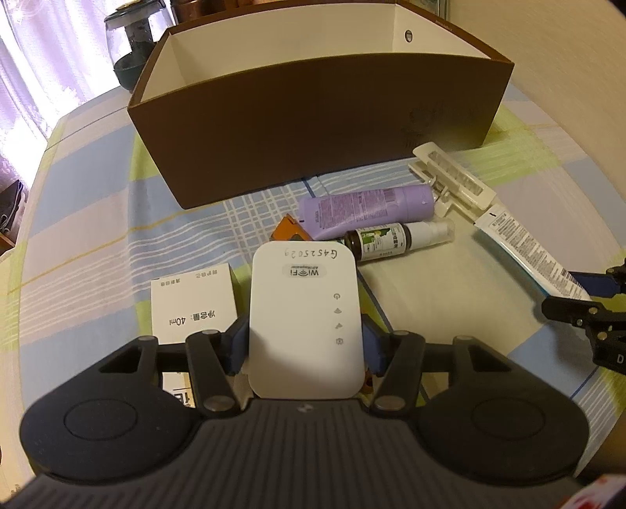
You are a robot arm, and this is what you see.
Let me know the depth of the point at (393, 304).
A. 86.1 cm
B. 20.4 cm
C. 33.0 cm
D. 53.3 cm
B
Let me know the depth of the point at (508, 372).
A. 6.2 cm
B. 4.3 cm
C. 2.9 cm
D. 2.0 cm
A
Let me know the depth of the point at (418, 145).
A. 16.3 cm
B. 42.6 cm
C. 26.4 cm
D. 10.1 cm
C
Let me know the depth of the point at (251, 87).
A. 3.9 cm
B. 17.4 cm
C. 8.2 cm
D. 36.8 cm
B
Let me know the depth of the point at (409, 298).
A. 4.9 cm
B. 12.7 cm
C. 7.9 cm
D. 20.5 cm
D
